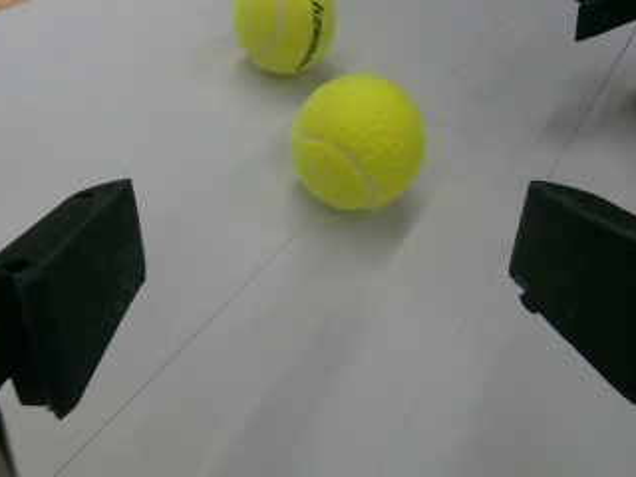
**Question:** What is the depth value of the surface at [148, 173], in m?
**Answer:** 0.235 meters

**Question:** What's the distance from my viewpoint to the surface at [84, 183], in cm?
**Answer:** 22.6 centimeters

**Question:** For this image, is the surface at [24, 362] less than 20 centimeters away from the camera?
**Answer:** yes

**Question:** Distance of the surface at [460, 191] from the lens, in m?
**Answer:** 0.254 meters

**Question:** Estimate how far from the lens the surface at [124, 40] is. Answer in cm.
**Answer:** 31.0 centimeters

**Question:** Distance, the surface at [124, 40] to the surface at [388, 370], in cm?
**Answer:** 29.4 centimeters

